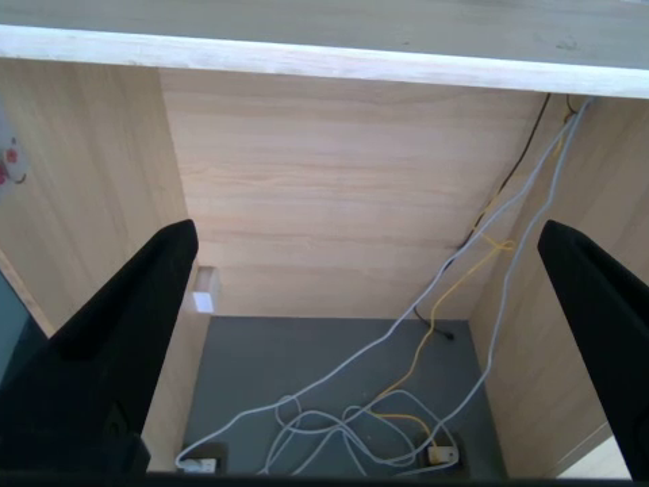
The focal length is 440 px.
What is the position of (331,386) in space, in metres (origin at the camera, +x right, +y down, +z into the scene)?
(0.022, 0.379, 1.207)

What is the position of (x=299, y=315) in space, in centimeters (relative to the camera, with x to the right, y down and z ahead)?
(-7.0, 21.3, 133.6)

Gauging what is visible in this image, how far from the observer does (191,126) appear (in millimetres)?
895

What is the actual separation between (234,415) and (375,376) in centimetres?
37.7

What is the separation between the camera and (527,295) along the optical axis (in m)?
1.016

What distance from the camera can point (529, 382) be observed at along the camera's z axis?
100.1cm

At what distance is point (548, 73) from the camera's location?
26.3cm

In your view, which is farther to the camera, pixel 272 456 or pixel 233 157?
pixel 272 456

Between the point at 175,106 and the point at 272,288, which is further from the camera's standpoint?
the point at 272,288

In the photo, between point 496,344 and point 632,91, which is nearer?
point 632,91

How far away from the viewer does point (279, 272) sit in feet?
3.935

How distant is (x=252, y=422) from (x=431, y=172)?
743 mm

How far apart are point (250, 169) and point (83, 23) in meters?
0.712

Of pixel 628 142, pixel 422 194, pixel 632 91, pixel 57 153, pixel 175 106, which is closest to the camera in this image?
pixel 632 91

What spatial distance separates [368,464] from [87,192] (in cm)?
88.6

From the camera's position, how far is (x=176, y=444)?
105.8 centimetres

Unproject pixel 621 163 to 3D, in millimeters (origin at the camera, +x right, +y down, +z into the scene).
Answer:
(489, -132, 741)

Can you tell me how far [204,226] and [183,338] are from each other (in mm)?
263

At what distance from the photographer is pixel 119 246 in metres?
0.669

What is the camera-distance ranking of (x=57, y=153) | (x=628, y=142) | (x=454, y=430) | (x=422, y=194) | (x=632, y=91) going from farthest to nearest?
(x=454, y=430) → (x=422, y=194) → (x=628, y=142) → (x=57, y=153) → (x=632, y=91)

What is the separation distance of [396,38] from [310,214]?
0.790 m

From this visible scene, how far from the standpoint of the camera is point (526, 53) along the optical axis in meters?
0.272

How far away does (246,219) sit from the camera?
3.507 ft
